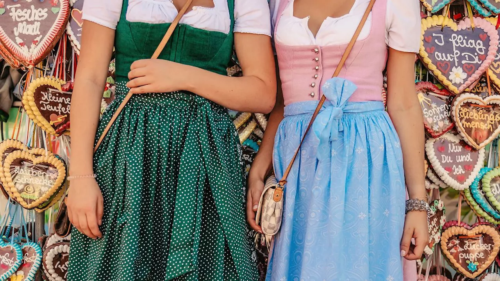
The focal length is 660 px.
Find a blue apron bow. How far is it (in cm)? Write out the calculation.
Position in the image: (331, 114)
Edges: (319, 160), (341, 78)
Apparent span = √((341 - 319)² + (160 - 78)²) = 85 px
Physical span ≈ 26.0 cm
Depth = focal length × physical span / apparent span = 660 × 26.0 / 85 = 201.9 cm
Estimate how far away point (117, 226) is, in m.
1.919
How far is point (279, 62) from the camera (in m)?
2.228
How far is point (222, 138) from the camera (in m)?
2.072
